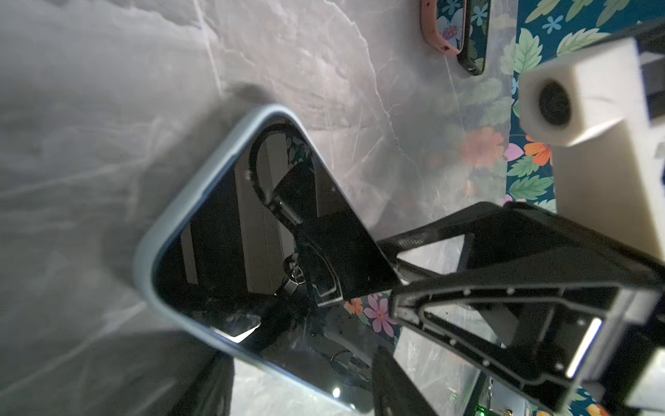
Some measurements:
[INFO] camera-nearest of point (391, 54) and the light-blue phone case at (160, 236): the light-blue phone case at (160, 236)
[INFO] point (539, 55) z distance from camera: 57.0 cm
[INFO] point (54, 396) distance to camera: 5.6 cm
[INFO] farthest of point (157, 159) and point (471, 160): point (471, 160)
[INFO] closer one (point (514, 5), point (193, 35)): point (193, 35)
